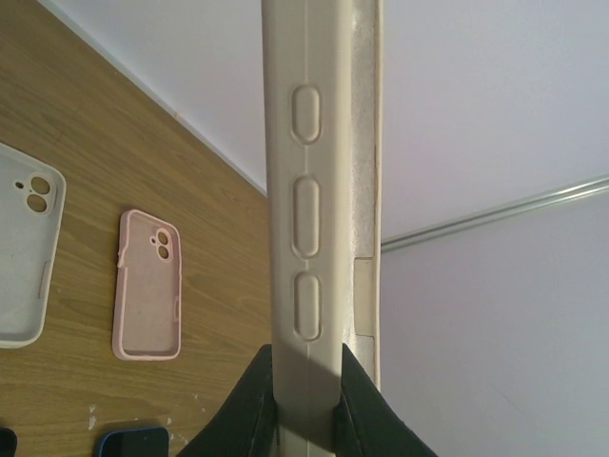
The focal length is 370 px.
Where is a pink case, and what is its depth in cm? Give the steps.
Pixel: (147, 332)
Edges: (146, 359), (148, 215)
Size in the image = sqrt((148 - 146)**2 + (359 - 215)**2) = 144 px
Physical size ~ 15.4 cm
Depth = focal length * physical size / size in the image = 370 * 15.4 / 144 = 39.6 cm
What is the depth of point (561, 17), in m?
0.459
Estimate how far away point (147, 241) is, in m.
0.405
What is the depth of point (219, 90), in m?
0.521
